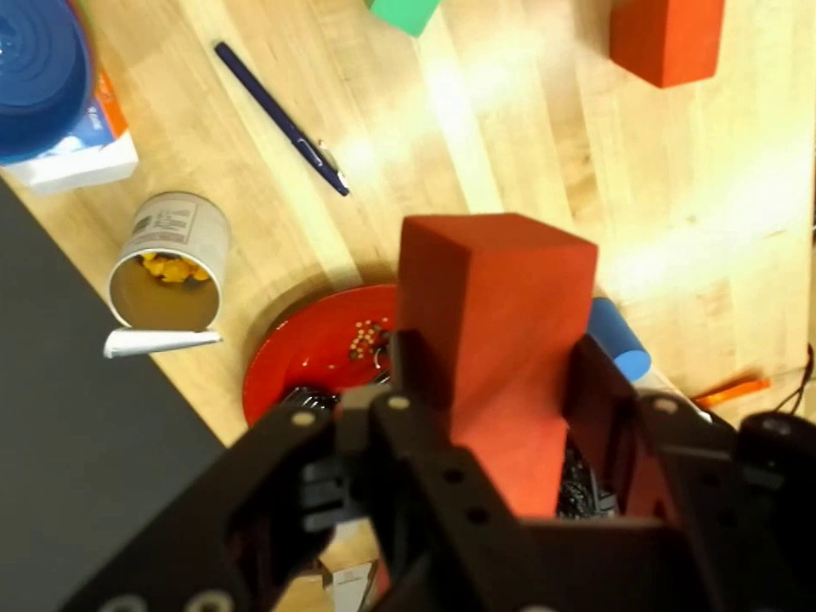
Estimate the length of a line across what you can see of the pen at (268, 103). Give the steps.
Actual span ≈ 13.9 cm
Edge pixels: (215, 44), (348, 193)
Span in pixels = sqrt((348 - 215)^2 + (193 - 44)^2) = 200 px
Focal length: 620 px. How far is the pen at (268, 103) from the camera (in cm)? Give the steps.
Distance from the camera = focal length * actual span / span in pixels = 620 * 13.9 / 200 = 43.1 cm
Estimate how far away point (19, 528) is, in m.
2.163
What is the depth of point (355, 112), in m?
0.458
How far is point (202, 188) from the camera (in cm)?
47.7
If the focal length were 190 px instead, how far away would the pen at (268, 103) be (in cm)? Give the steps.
Distance from the camera = focal length * actual span / span in pixels = 190 * 13.9 / 200 = 13.2 cm
